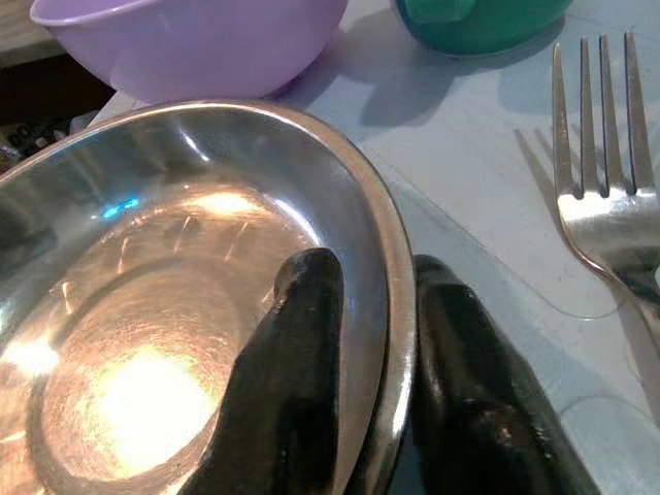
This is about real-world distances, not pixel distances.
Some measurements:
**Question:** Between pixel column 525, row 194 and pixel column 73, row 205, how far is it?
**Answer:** 0.163 m

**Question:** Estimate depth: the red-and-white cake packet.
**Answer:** I can't see the red-and-white cake packet here.

